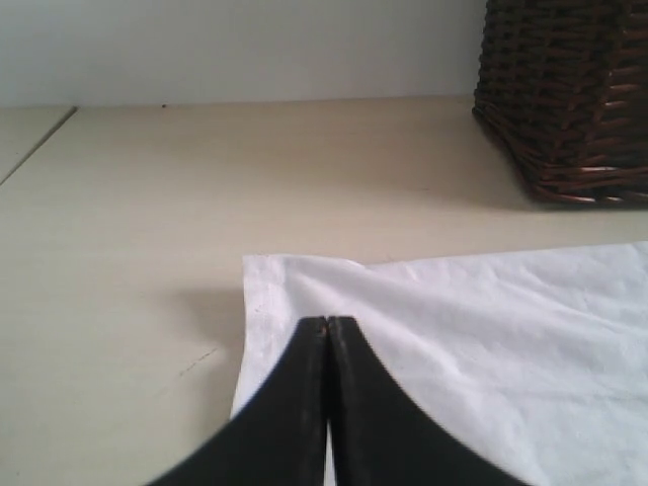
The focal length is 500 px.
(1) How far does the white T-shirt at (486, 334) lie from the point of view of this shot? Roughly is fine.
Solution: That's 31 centimeters.
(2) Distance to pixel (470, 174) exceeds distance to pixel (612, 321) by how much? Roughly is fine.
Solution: About 17 centimeters further away.
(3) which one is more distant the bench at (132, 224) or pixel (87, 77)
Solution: Probably pixel (87, 77).
